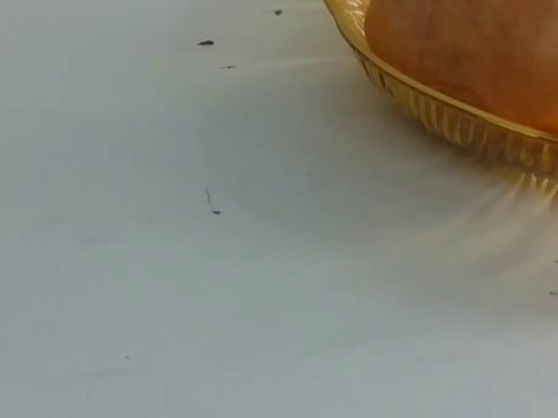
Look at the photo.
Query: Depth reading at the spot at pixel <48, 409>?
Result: 285 millimeters.
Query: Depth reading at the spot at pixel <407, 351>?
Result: 307 millimeters.
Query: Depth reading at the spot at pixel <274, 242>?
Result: 344 millimeters.
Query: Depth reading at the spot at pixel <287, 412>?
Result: 288 millimeters.
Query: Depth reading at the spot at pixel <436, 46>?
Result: 353 millimeters.
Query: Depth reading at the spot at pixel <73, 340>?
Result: 306 millimeters.
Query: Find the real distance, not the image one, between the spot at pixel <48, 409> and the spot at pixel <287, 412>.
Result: 64 millimeters.
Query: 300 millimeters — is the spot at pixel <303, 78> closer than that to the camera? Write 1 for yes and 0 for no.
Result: 0
